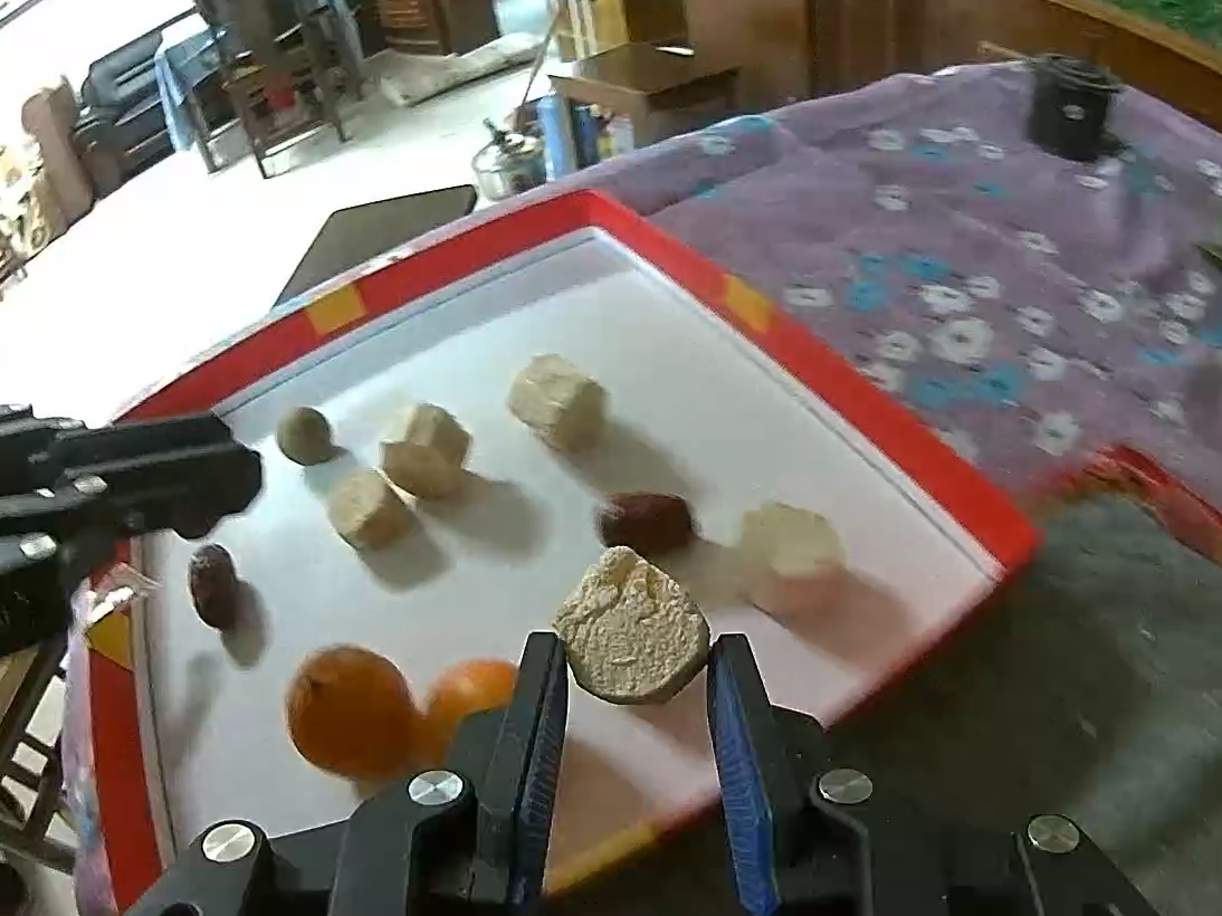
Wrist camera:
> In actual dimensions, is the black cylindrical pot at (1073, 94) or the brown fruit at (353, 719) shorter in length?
brown fruit
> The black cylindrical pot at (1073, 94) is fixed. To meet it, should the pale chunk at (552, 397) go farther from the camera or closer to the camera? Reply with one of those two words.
farther
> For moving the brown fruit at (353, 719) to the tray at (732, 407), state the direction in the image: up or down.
up
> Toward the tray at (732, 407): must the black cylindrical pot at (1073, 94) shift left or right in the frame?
left
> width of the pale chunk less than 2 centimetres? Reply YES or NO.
NO
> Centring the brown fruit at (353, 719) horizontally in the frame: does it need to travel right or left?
right
